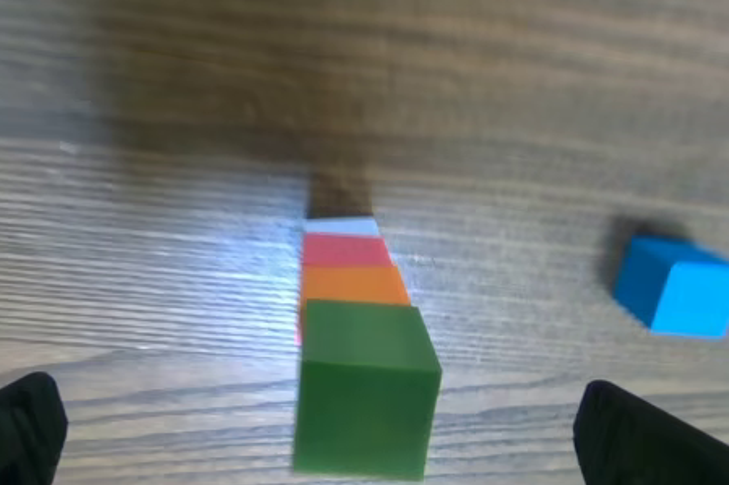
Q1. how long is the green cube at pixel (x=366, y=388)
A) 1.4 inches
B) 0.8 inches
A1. A) 1.4 inches

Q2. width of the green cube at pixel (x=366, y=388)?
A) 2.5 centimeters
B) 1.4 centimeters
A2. A) 2.5 centimeters

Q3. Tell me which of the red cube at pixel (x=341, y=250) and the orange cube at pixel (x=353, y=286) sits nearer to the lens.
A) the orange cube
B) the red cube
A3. A) the orange cube

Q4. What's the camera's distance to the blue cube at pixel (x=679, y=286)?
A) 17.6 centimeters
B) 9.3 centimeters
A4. A) 17.6 centimeters

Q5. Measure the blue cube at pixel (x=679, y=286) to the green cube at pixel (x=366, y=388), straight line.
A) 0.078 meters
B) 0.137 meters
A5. B) 0.137 meters

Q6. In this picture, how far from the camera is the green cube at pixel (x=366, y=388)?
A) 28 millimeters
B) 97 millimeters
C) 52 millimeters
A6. B) 97 millimeters

